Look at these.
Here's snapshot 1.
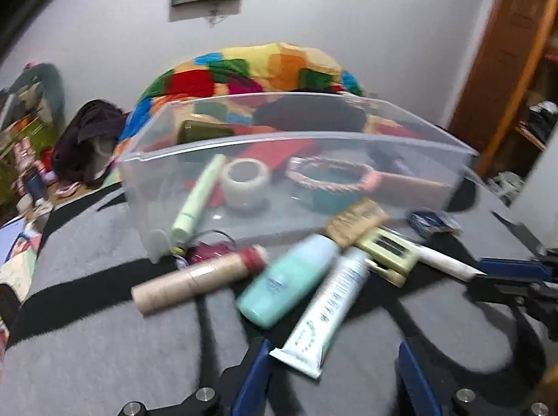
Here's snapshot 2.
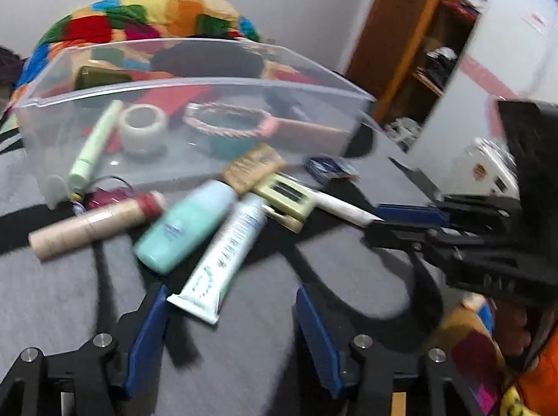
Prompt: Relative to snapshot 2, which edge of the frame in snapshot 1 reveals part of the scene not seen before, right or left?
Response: left

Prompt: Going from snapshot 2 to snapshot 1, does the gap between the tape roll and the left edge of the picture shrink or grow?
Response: grow

